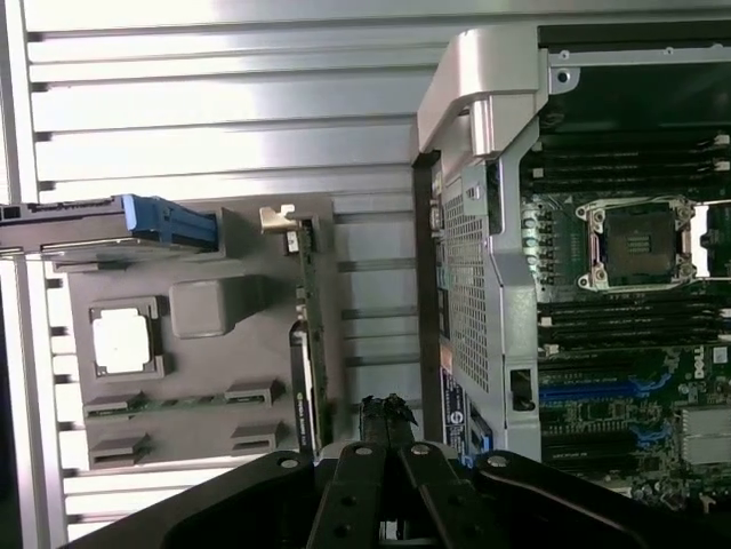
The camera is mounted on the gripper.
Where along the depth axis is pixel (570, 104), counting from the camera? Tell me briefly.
Maybe 0.281 meters.
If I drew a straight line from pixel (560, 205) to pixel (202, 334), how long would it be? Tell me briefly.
Around 0.285 meters.
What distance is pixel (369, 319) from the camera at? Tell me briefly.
Somewhere near 0.377 meters.
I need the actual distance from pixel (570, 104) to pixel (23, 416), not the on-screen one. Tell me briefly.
Looks like 0.478 meters.
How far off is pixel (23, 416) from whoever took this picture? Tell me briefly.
Around 0.370 meters.
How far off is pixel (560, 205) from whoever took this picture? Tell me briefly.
Looks like 0.358 meters.
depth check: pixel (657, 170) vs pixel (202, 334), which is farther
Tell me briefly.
Pixel (657, 170), I'd say.
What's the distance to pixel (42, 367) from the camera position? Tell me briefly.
Looks like 0.370 meters.
